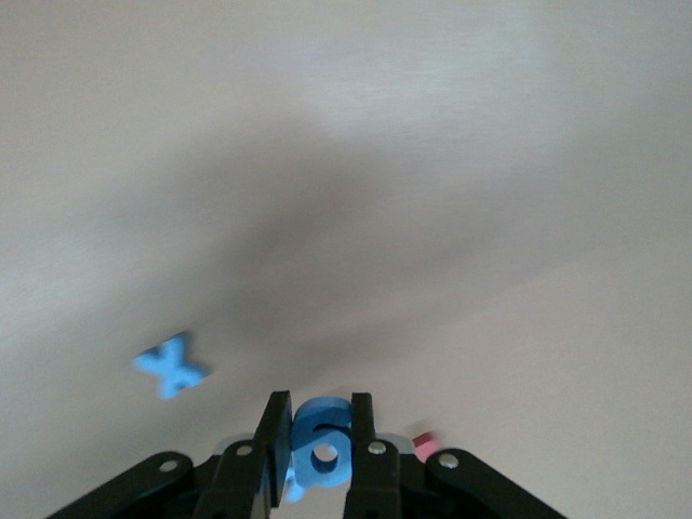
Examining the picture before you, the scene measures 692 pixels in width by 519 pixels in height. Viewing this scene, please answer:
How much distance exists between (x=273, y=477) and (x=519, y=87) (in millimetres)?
198

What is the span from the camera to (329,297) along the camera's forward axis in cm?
22.9

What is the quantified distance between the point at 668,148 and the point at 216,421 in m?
0.288

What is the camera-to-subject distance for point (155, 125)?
203mm

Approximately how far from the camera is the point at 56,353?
0.237 m

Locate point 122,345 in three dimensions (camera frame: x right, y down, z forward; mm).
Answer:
(-128, 48, 235)

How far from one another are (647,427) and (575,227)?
14.1 centimetres

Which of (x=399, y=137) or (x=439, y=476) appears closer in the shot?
(x=439, y=476)

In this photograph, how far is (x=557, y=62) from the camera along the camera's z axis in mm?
198

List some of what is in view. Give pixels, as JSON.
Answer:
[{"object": "small blue letter", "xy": [322, 454]}]

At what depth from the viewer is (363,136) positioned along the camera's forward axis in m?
0.205

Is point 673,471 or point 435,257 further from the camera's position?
point 673,471

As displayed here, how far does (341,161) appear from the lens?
0.684ft

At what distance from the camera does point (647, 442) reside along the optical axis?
0.259 meters

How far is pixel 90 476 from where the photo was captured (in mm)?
260

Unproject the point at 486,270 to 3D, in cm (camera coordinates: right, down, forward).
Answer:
(7.4, 0.5, 22.6)

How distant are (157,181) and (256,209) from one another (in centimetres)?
5.2
